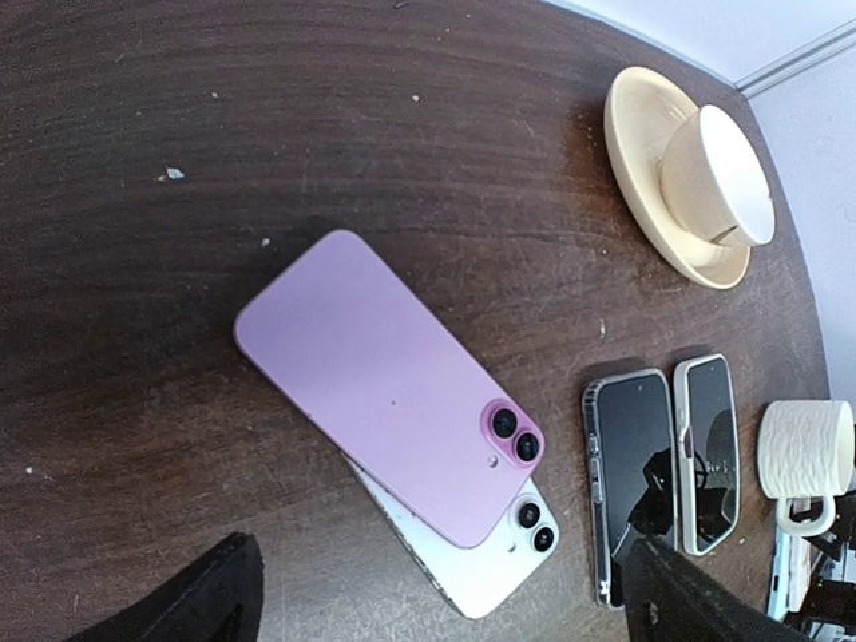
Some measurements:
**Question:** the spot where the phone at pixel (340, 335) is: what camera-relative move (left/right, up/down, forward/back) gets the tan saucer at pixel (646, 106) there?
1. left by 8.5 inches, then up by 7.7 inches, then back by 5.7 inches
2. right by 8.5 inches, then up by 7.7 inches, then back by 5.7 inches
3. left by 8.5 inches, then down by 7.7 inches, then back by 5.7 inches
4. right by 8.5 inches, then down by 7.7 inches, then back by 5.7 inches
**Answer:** 3

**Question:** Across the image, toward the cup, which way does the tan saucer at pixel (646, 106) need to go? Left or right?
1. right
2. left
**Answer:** 1

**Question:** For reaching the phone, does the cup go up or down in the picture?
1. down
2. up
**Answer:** 2

